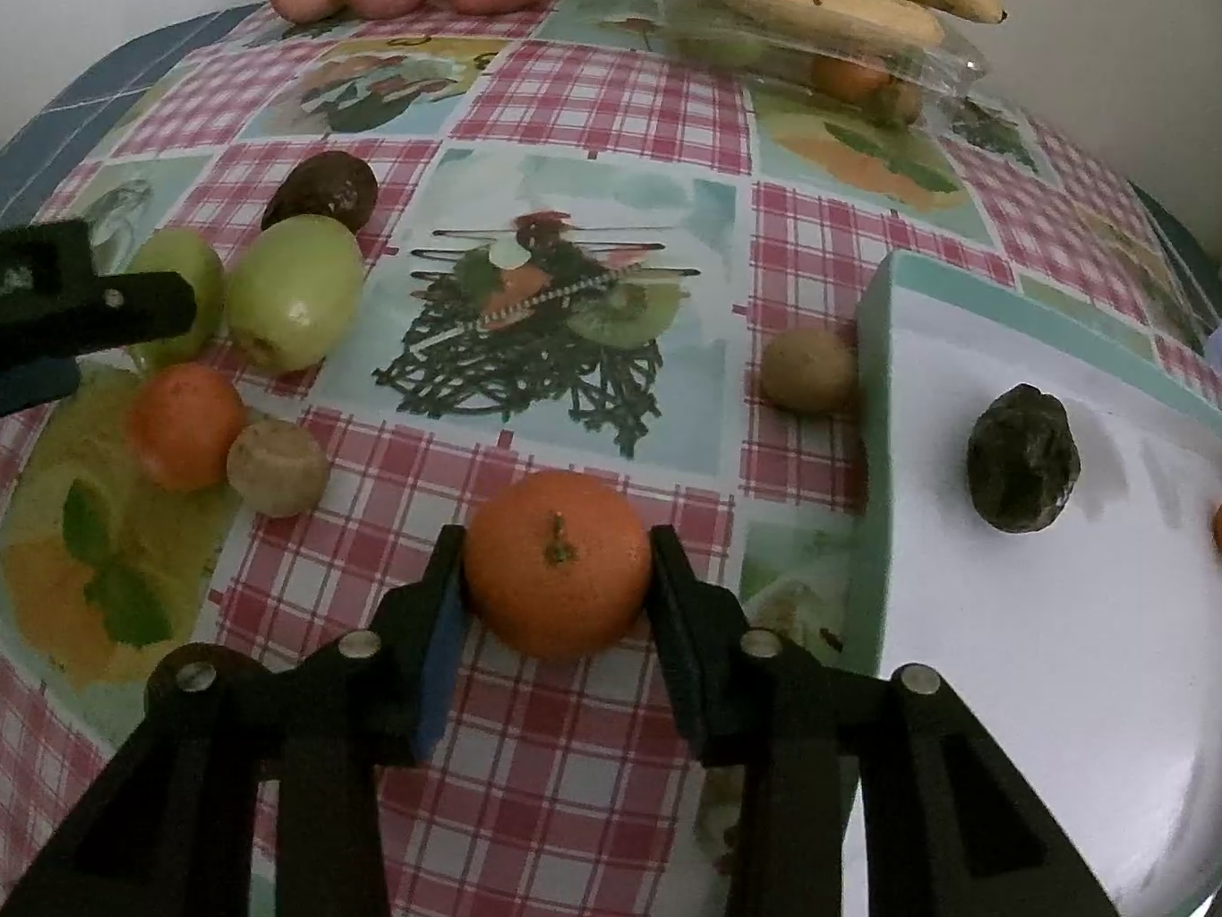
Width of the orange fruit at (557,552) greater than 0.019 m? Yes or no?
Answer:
Yes
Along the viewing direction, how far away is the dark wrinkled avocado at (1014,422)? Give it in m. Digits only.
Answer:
0.110
